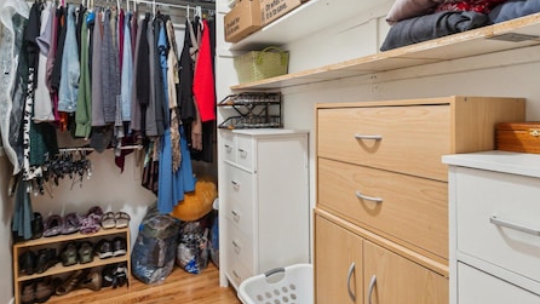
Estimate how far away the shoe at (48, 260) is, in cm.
215.6
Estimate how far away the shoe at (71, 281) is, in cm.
221.7
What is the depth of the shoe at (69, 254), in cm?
222.4
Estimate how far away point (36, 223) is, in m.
2.139
